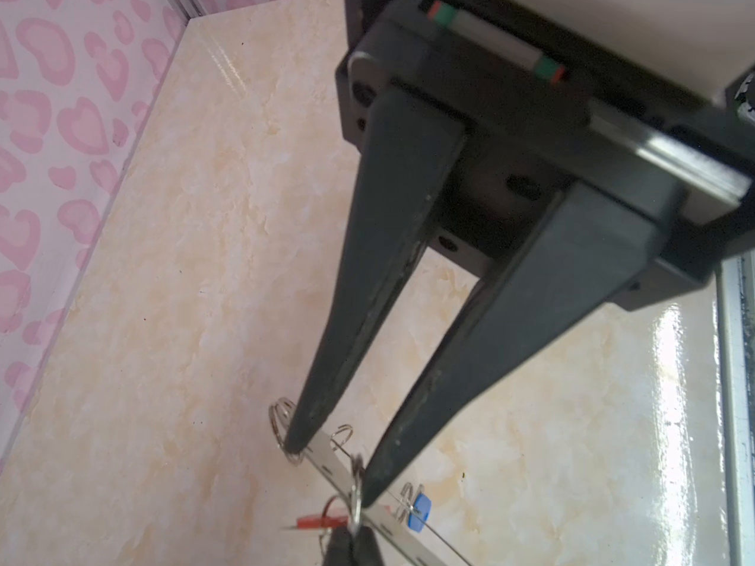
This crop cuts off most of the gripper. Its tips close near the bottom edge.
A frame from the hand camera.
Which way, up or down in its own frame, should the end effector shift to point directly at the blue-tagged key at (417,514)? down
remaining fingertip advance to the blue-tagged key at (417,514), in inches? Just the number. 6.4
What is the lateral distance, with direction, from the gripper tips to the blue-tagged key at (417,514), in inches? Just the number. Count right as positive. 2.3
